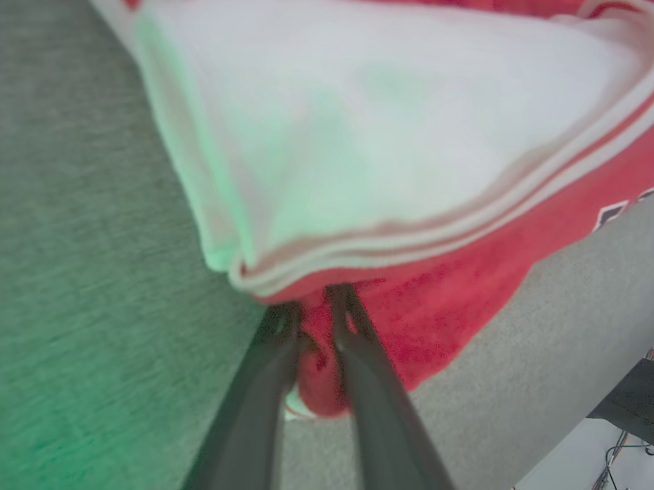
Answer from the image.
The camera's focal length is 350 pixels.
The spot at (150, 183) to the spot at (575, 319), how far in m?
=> 0.184 m
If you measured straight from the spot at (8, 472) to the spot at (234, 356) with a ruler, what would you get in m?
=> 0.051 m
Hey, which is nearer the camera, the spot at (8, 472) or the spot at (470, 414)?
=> the spot at (8, 472)
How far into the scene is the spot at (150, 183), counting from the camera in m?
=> 0.068 m
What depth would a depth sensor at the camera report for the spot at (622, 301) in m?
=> 0.184 m
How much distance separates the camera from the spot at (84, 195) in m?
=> 0.064 m
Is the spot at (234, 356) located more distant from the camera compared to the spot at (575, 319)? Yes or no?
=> no
